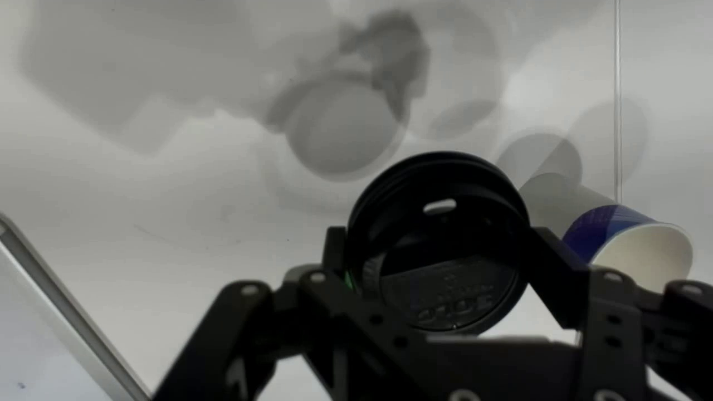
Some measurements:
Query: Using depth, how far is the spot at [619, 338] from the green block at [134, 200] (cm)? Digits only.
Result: not found
Query: Where in the image can you see the cup?
Result: [641, 254]
Query: If I'm looking through this camera, how far away is the spot at [129, 186] (cm)? Digits only.
Result: 24.8
Query: dist the spot at [352, 68] to the spot at [434, 20] (cm)? Digits only.
Result: 5.5
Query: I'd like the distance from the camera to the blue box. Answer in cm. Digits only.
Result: can't see any blue box
